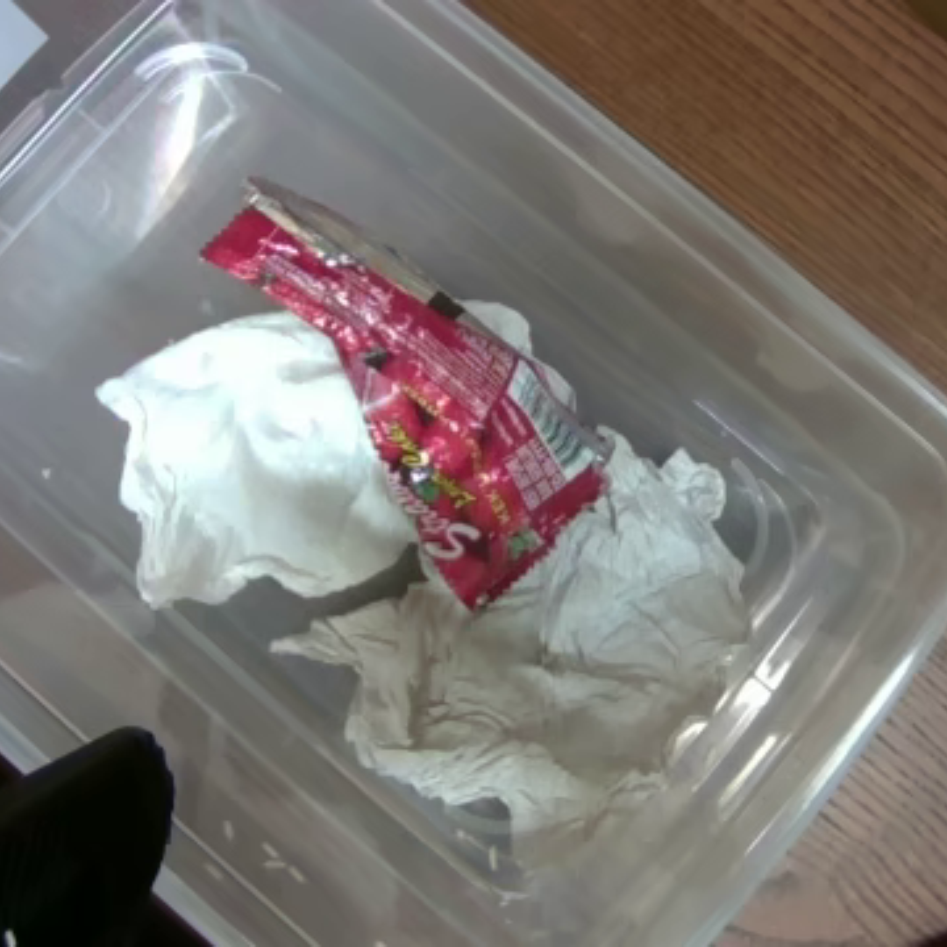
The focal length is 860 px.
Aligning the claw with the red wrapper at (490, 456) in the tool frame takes 2.5 cm left and 3.2 cm down.
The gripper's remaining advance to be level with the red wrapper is 15.4 cm.
